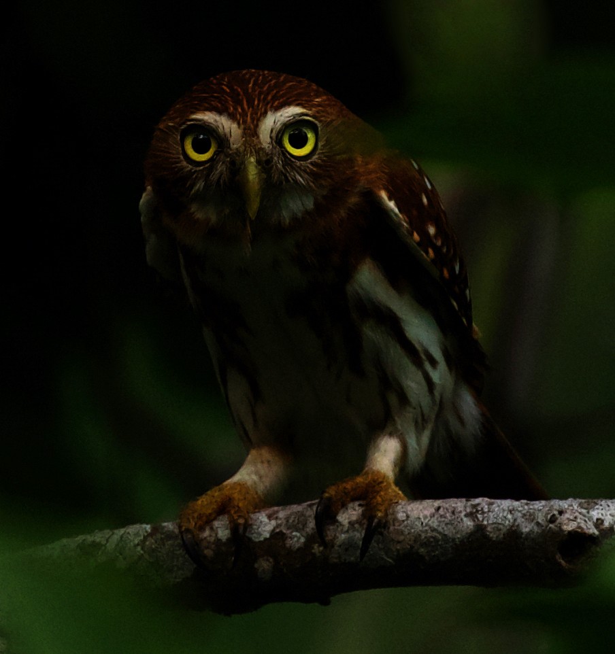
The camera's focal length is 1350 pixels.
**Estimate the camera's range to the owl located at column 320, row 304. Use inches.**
The camera is 14.3 in from the owl located at column 320, row 304.

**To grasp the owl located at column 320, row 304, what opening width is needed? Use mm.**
I'd say 73 mm.

